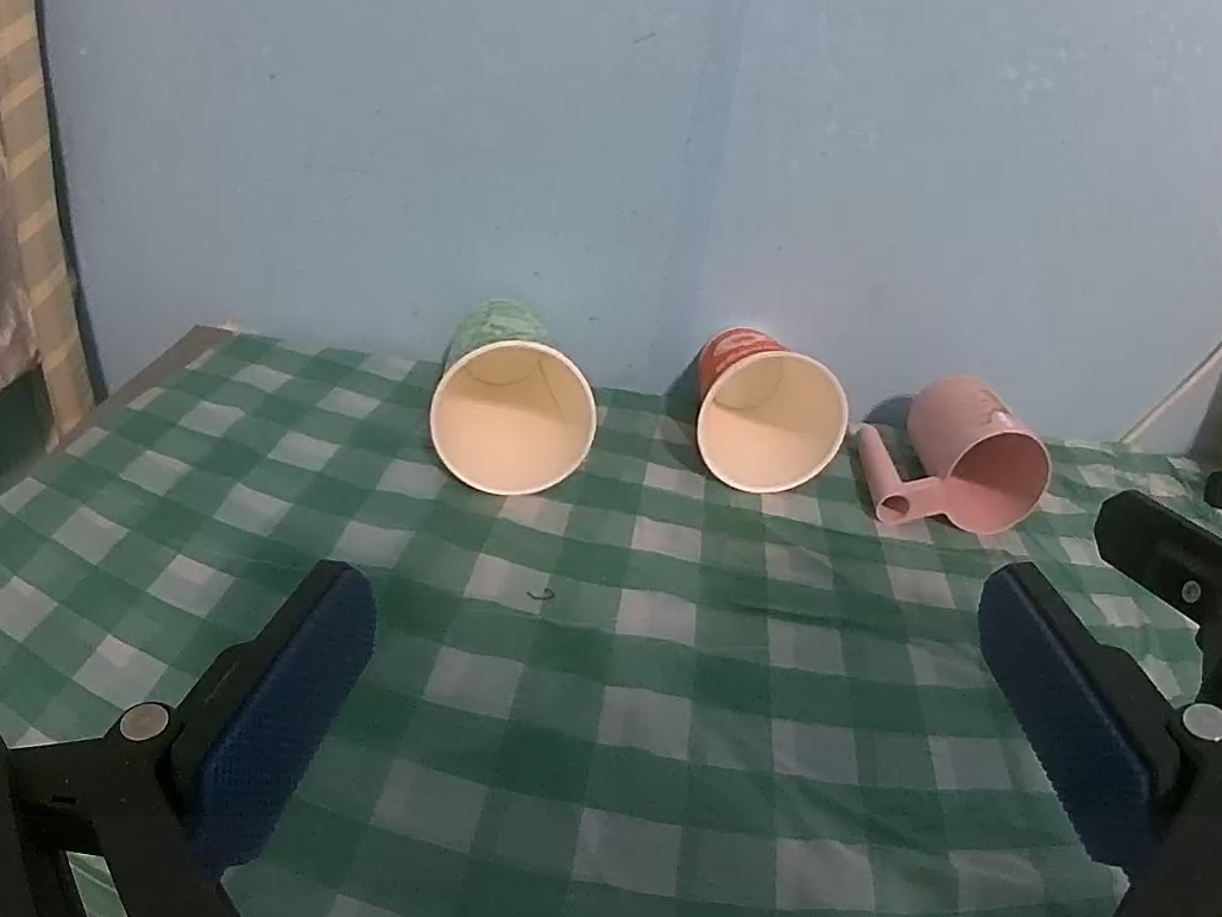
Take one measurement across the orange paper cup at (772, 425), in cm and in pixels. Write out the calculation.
Actual size ≈ 9.3 cm
Edge pixels: (771, 493), (774, 339)
Apparent size = √((774 − 771)² + (493 − 339)²) = 154 px
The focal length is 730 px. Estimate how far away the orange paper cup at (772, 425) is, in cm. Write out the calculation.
Distance = focal length × actual size / apparent size = 730 × 9.3 / 154 = 44.1 cm
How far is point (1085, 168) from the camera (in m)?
0.465
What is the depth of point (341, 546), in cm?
31.2
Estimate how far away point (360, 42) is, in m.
0.414
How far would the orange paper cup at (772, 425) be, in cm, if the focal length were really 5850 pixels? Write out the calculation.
Distance = focal length × actual size / apparent size = 5850 × 9.3 / 154 = 353.3 cm
